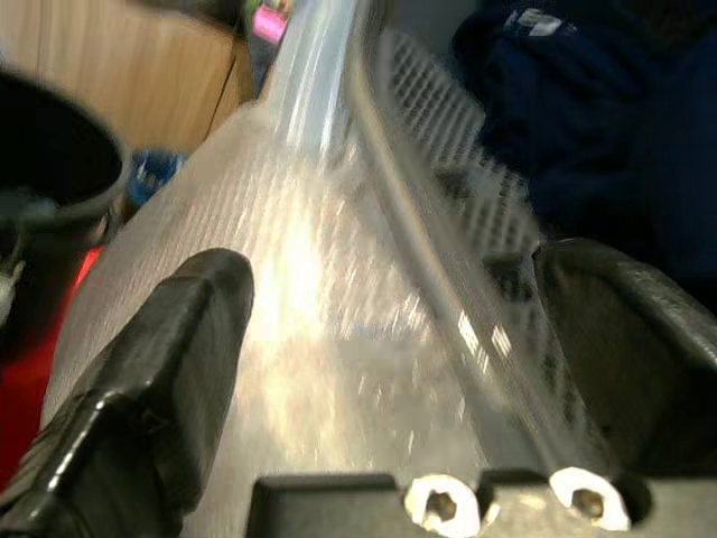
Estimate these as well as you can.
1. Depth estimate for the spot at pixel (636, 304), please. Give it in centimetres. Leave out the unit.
7.1
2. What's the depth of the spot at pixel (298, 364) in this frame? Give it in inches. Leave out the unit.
6.9
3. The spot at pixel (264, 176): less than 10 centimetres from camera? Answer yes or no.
No.
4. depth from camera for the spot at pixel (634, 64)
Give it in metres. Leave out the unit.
0.225
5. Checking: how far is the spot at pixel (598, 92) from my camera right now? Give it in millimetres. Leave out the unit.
229
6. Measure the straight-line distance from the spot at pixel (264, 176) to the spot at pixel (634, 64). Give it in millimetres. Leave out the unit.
197
